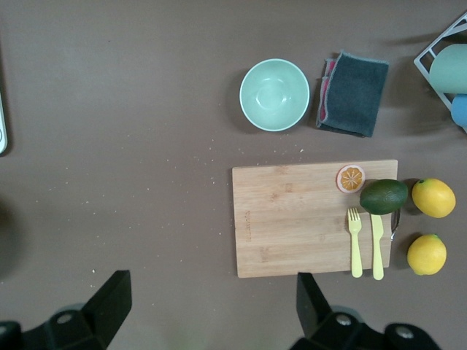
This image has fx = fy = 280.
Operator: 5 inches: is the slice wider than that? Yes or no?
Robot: No
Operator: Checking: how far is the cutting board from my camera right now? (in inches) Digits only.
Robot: 22
